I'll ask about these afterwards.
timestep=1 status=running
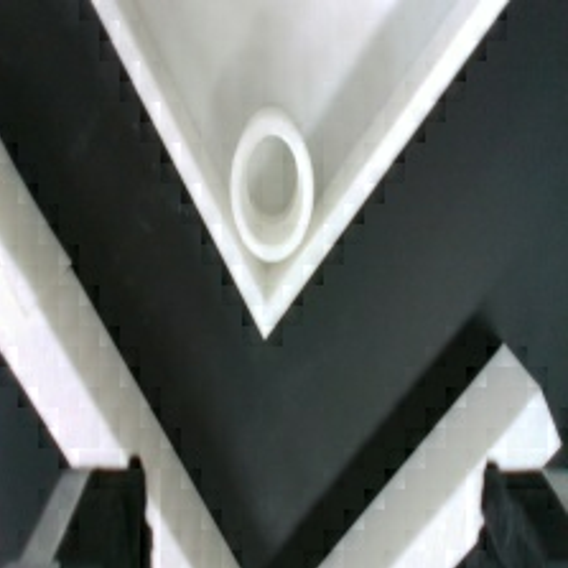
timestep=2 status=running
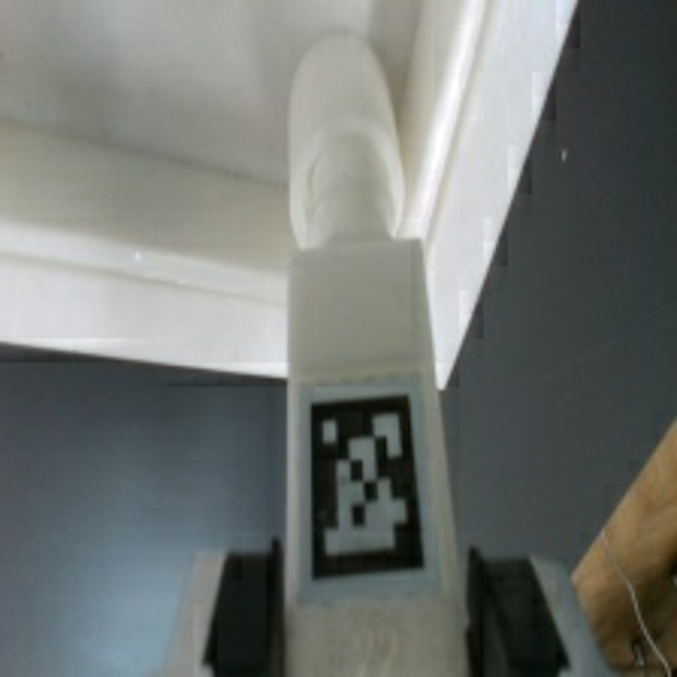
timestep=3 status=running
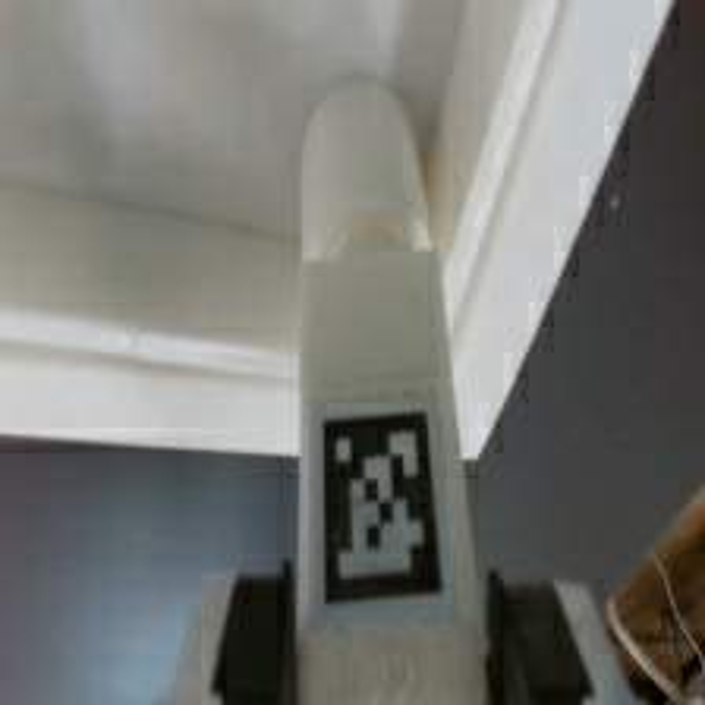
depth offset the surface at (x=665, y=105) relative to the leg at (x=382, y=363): 0.062 m
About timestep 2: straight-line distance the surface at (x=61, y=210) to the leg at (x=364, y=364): 0.104 m
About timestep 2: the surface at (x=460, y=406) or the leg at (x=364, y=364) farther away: the surface at (x=460, y=406)
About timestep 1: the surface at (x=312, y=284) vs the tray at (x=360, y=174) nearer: the tray at (x=360, y=174)
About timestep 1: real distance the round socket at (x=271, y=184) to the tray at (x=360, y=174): 0.045 m
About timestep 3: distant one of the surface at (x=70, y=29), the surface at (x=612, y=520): the surface at (x=612, y=520)
